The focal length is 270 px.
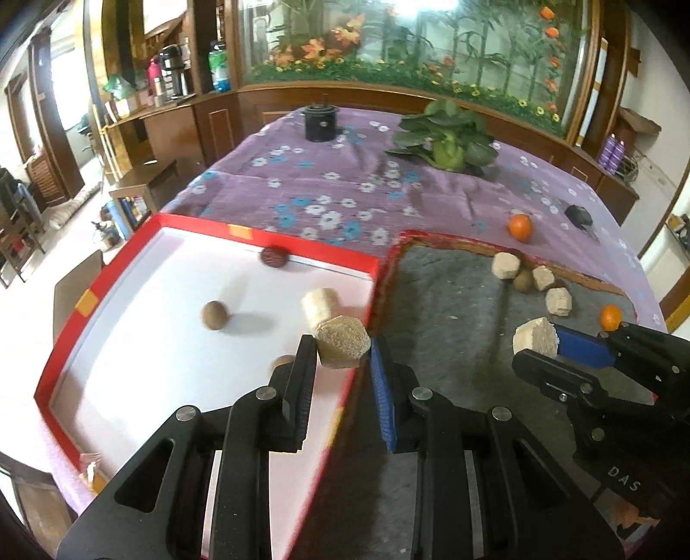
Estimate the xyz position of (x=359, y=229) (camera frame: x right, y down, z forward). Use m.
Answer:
(0.018, -0.054, 0.274)

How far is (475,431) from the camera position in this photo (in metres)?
0.06

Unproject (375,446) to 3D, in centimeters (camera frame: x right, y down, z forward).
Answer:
(2.1, 10.2, 14.1)

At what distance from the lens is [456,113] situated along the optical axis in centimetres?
31.9

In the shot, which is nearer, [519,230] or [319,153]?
[519,230]

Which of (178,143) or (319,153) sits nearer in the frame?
(319,153)

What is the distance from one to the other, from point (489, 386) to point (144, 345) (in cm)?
28.0

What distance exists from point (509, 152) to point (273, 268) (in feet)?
2.02

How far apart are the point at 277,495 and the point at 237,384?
0.267 feet

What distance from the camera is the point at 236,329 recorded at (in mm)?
193

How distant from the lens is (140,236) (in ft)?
0.77

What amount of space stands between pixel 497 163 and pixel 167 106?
1517 mm

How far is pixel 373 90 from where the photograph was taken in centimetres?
97.3

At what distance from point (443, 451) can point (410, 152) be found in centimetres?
42.9

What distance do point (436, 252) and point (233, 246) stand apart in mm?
202

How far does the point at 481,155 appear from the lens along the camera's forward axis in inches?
12.46

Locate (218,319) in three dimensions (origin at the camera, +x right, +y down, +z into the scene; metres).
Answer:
(-0.091, 0.028, 0.182)

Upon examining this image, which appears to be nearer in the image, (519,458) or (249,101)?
(519,458)

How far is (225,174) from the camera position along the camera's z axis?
0.34m

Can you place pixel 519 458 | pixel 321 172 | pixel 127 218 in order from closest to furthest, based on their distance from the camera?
pixel 519 458 → pixel 321 172 → pixel 127 218

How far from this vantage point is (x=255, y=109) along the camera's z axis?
112.3 cm

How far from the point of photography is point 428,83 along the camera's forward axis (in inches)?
37.30

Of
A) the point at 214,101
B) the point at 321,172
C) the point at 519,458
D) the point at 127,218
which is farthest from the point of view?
the point at 127,218
